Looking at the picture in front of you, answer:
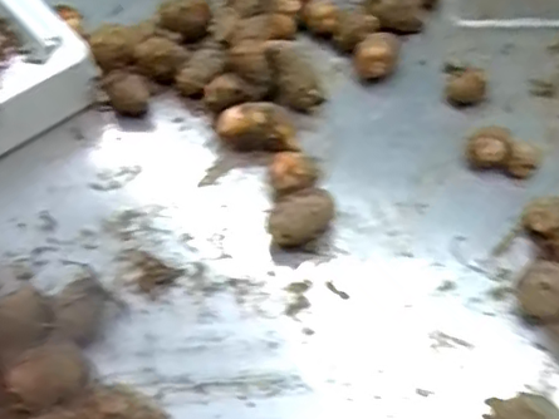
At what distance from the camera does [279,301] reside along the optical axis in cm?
58.2

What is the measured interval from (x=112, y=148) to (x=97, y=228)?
91 millimetres

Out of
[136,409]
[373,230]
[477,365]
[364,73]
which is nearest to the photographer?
[136,409]

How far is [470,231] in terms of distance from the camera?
0.620 meters

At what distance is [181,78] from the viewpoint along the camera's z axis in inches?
26.73

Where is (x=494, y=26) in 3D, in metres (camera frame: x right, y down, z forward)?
(0.237, -0.201, 0.776)

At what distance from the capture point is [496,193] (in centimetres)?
64.8

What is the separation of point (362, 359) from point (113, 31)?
0.387m

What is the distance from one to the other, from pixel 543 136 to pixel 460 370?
0.263m

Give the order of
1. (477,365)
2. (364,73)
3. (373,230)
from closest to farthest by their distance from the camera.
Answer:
(477,365), (373,230), (364,73)

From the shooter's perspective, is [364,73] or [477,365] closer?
[477,365]

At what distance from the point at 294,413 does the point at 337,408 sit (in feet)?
0.106

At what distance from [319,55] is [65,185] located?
0.953 ft

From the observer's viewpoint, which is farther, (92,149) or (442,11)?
(442,11)

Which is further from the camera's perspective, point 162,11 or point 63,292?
point 162,11

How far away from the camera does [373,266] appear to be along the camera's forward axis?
597mm

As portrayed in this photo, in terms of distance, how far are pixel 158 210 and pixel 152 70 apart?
0.146 metres

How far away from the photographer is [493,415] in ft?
1.713

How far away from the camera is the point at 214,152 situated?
0.665 meters

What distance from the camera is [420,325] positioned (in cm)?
56.5

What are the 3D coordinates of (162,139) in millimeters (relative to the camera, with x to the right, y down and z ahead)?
(-112, -67, 671)

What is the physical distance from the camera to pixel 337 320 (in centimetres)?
57.1

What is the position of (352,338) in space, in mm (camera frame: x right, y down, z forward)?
(58, 103, 562)
